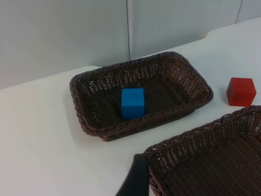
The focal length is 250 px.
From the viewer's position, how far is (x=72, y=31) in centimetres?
64.1

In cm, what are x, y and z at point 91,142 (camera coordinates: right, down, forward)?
(-8.9, 8.7, 54.6)

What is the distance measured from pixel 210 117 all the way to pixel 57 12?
43.5 centimetres

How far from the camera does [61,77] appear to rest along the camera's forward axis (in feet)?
2.292

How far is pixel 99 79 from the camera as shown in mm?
610

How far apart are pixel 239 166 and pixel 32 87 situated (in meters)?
0.533

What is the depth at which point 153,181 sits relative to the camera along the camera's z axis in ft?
1.352

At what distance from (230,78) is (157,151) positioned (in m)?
0.287

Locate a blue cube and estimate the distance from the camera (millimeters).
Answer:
[132,103], 529 millimeters

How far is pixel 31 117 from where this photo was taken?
1.965 ft

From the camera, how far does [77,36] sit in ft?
2.157

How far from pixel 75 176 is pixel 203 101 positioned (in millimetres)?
303

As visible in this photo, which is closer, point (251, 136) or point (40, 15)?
point (251, 136)

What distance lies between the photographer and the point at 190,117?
586mm

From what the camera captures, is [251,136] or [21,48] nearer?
[251,136]

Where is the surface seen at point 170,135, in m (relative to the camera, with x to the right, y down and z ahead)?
(0.085, 0.073, 0.551)

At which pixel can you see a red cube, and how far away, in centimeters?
(240,92), 57.5 centimeters

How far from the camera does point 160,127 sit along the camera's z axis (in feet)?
1.866

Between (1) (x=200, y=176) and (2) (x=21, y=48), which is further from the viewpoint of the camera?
(2) (x=21, y=48)
